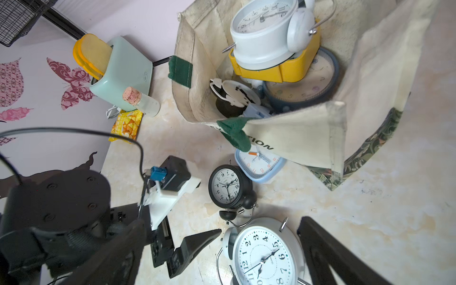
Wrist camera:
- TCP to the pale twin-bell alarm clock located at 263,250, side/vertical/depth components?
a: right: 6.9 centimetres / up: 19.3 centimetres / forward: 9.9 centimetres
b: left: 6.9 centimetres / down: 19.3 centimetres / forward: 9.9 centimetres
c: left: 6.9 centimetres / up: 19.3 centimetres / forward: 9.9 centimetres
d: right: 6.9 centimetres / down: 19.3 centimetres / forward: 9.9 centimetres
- d
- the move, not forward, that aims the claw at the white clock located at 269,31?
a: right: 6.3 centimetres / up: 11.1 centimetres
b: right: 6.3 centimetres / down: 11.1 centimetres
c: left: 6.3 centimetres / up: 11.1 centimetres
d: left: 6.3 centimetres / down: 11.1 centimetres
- a
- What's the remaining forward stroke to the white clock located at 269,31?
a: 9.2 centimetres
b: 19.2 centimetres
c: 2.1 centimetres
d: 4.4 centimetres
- b
